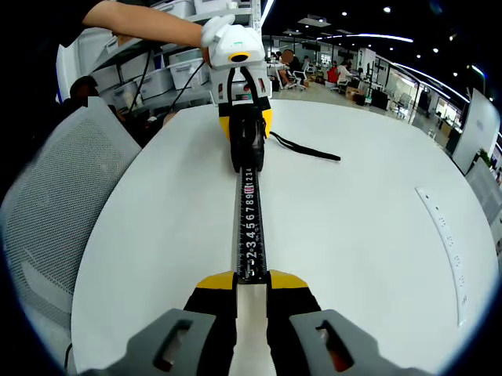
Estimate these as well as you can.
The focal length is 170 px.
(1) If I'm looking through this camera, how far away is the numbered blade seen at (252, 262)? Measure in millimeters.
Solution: approximately 125 mm
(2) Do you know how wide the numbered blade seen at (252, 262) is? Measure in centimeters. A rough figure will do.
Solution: approximately 2 cm
